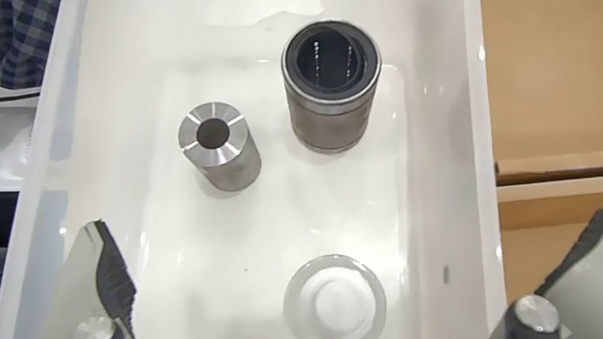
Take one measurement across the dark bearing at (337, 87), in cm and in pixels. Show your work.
True size ≈ 4.8 cm
Opposite edges: (282, 74), (374, 97)
Size in pixels = sqrt((374 - 282)^2 + (97 - 74)^2) = 95 px
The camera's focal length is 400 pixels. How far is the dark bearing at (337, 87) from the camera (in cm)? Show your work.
Distance from the camera = focal length * true size / size in pixels = 400 * 4.8 / 95 = 20.2 cm
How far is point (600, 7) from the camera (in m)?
0.294
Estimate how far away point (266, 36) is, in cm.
26.0
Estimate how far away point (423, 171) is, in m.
0.253
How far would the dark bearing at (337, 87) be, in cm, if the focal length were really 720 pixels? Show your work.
Distance from the camera = focal length * true size / size in pixels = 720 * 4.8 / 95 = 36.4 cm
